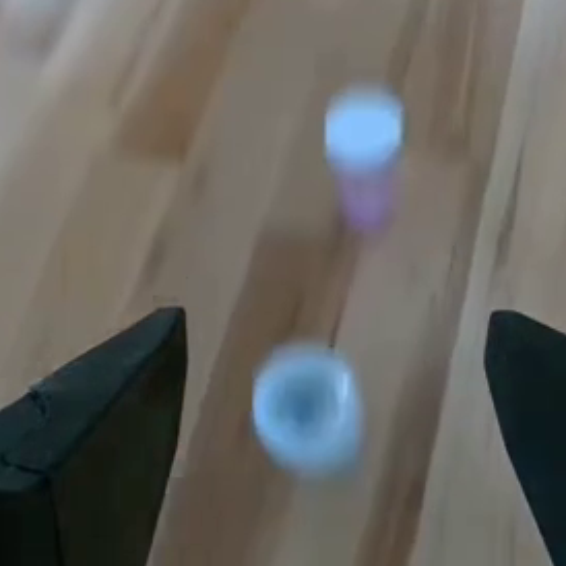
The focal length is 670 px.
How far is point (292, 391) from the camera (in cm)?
19.4
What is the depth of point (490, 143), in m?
0.28
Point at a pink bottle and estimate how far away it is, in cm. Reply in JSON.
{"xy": [362, 160], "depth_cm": 22.2}
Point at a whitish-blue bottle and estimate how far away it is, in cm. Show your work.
Pixel: (306, 407)
Opposite edges: (253, 411), (360, 411)
Size in pixels = 360 - 253 = 107 px
Physical size ≈ 3.1 cm
Distance from the camera = focal length × physical size / size in pixels = 670 × 3.1 / 107 = 19.4 cm
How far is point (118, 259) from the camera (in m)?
0.29
